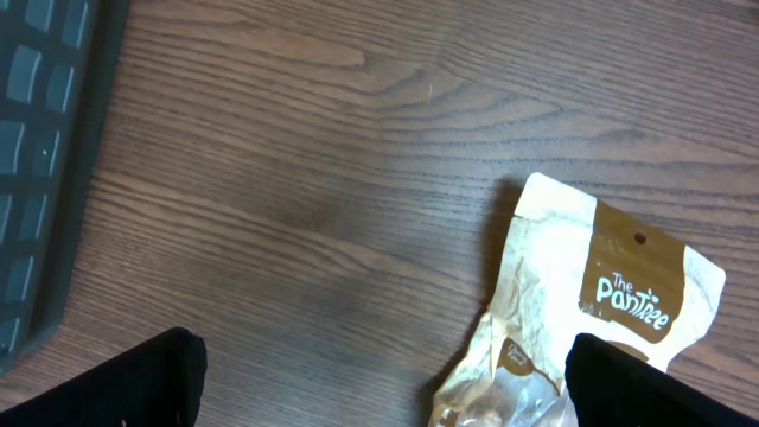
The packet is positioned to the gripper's right.
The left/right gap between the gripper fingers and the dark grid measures 18 cm left.
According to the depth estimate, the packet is 20 cm from the camera.
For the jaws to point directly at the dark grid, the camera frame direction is up.
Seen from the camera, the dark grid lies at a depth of 20 cm.
